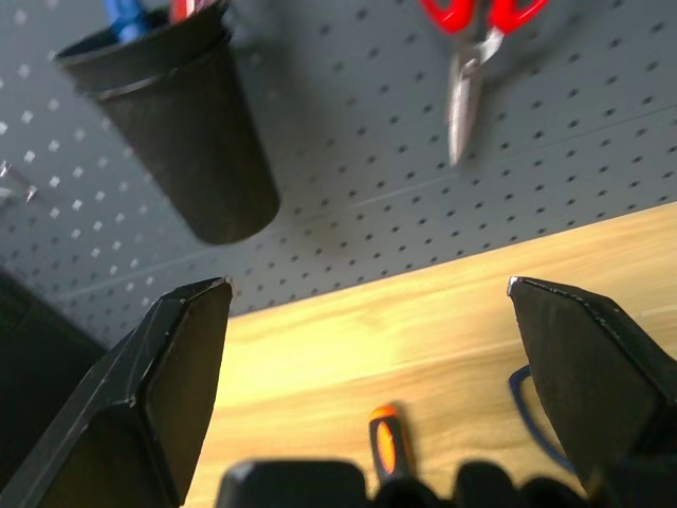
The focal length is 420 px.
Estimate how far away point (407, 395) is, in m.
0.32
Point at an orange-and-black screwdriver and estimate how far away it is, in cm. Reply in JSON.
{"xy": [391, 450], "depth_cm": 27.8}
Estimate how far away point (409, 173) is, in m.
0.34
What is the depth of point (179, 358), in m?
0.07
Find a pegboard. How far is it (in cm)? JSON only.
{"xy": [572, 148], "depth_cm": 30.7}
